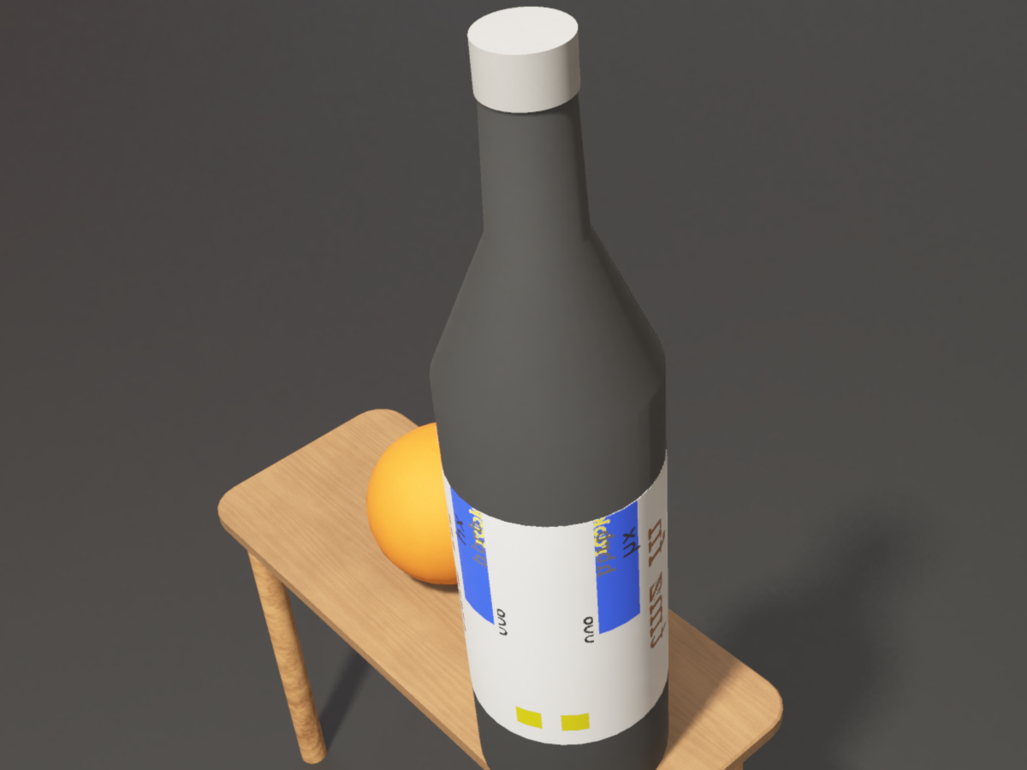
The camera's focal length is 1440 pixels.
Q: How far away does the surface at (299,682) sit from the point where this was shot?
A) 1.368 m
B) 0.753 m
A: B)
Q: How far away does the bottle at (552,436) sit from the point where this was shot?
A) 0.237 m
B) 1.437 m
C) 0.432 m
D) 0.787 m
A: C)
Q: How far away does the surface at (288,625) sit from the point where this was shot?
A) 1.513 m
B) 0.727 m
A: B)
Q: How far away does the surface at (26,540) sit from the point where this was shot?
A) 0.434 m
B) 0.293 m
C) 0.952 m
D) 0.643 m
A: C)
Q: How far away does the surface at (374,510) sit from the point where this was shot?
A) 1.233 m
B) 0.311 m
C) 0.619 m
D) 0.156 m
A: C)
